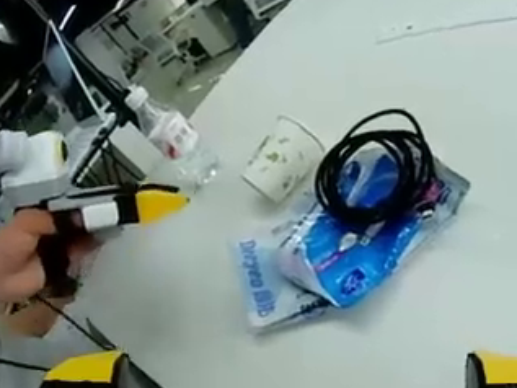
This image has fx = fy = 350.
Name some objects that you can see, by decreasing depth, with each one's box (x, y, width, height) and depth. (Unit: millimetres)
white office chair: [140, 33, 39, 32]; 4391 mm
clear plastic bottle: [126, 86, 93, 106]; 445 mm
paper cup: [243, 116, 80, 86]; 354 mm
coiled black cable: [315, 109, 120, 121]; 273 mm
blue plastic package: [277, 148, 193, 160]; 263 mm

